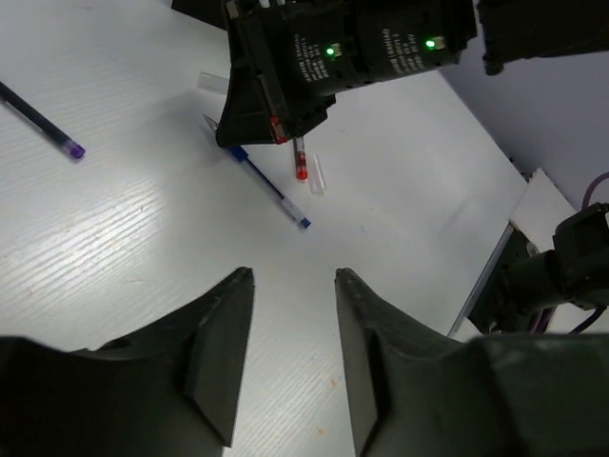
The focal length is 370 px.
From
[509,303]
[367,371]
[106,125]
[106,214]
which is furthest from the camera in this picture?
[509,303]

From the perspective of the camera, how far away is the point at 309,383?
0.288m

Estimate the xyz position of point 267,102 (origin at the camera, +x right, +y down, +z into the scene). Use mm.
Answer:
(-27, -90, 255)

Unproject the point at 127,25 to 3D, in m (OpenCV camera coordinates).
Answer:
(-0.163, -0.189, 0.334)

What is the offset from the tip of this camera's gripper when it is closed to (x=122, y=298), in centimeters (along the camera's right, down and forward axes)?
(-11.7, 2.7, 9.6)

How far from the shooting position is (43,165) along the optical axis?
25.3 cm

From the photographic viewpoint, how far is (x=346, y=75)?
0.753 ft

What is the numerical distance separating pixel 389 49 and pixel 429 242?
0.263m

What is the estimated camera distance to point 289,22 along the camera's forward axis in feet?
0.761

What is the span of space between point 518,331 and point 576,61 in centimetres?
40.6

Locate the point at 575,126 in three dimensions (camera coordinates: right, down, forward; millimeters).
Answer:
(420, -169, 578)

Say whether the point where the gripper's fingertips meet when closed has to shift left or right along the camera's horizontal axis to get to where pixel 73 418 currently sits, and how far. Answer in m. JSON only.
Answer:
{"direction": "left", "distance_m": 0.021}

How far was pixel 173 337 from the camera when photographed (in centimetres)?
7.9

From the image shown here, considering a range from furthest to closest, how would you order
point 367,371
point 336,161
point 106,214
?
point 336,161, point 106,214, point 367,371

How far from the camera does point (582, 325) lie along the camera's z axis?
39.0 cm

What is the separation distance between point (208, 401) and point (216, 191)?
246 millimetres

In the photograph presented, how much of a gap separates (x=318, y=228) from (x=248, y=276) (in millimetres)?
216

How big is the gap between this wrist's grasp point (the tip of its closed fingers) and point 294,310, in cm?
16.3

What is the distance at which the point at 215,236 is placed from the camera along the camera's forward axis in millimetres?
297

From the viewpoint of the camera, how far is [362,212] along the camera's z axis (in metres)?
0.389

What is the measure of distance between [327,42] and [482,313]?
0.336m

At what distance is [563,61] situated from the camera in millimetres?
544

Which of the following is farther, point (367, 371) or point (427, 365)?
point (367, 371)

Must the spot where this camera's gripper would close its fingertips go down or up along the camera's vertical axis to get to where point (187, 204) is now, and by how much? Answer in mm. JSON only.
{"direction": "up", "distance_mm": 40}

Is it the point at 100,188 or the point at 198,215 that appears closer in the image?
the point at 100,188

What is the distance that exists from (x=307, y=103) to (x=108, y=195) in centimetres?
15.8

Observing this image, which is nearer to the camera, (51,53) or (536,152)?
(51,53)
